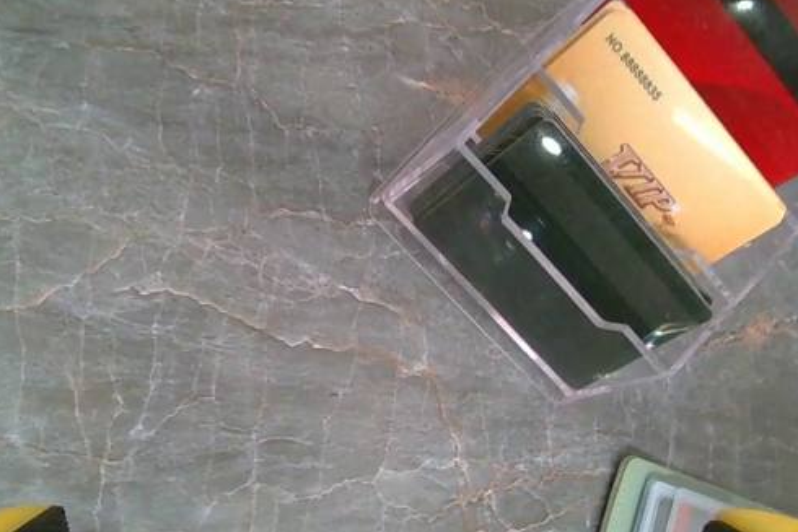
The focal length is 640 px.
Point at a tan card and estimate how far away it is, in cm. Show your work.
Location: (676, 143)
Opposite edges: (549, 63), (734, 248)
Span in the image = sqrt((734 - 549)^2 + (248 - 63)^2) = 262 px
True span: about 8.7 cm
Distance from the camera = focal length * true span / span in the image = 640 * 8.7 / 262 = 21.3 cm
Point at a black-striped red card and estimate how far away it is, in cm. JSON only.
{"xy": [749, 46], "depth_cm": 19.9}
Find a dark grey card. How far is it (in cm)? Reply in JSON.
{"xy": [590, 259], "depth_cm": 20.4}
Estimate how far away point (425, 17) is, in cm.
23.3
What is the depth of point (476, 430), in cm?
23.2
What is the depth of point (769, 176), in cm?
21.6
